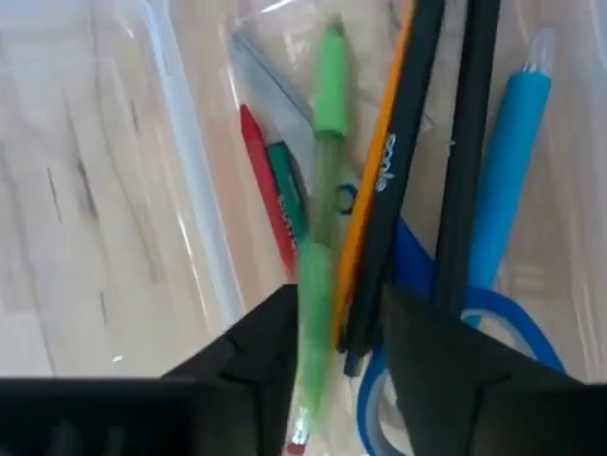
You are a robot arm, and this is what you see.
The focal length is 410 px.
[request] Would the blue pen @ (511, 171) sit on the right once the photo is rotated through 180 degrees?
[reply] No
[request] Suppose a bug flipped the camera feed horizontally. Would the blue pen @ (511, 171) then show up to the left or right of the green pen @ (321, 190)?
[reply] Left
